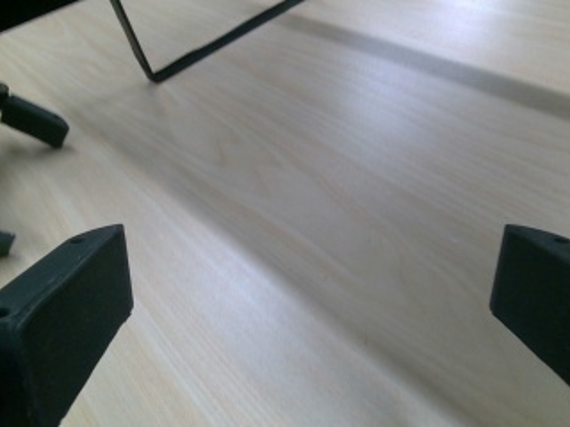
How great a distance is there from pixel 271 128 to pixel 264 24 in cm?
15.5

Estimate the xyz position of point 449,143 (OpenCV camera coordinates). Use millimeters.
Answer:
(93, -40, 220)

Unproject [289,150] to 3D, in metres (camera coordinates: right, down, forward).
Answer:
(0.002, -0.038, 0.231)

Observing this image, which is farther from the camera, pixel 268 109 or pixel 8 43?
pixel 8 43

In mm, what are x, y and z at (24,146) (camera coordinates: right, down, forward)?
(-185, -47, 268)

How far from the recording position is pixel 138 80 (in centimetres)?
30.6

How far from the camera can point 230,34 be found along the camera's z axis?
1.110 feet

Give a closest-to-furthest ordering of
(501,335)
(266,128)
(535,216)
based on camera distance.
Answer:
(501,335)
(535,216)
(266,128)

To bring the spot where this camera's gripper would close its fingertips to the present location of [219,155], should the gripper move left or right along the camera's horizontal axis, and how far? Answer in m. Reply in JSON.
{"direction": "left", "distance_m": 0.046}

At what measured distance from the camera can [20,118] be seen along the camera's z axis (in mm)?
256

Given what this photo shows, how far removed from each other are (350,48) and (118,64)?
19.6 centimetres

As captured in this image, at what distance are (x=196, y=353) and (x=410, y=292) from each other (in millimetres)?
94

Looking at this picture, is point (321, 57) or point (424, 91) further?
point (321, 57)

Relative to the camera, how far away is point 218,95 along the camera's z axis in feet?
0.915

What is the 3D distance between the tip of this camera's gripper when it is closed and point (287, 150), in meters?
0.126

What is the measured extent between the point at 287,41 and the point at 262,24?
0.046 m

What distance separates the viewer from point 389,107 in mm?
248

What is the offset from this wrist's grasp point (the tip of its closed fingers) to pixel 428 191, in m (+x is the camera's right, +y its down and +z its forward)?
(0.067, -0.018, 0.087)

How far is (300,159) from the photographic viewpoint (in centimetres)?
22.4

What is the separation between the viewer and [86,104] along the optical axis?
0.964 feet

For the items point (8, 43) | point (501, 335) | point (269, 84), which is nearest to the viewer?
point (501, 335)

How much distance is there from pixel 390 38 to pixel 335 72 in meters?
0.063

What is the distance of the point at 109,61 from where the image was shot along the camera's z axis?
0.334 metres

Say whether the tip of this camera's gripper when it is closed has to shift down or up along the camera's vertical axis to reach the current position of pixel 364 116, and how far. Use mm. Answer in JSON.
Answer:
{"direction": "up", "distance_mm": 67}

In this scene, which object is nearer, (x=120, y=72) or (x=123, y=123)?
(x=123, y=123)

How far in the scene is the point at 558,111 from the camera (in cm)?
22.9

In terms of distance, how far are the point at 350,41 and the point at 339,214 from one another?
0.178 m
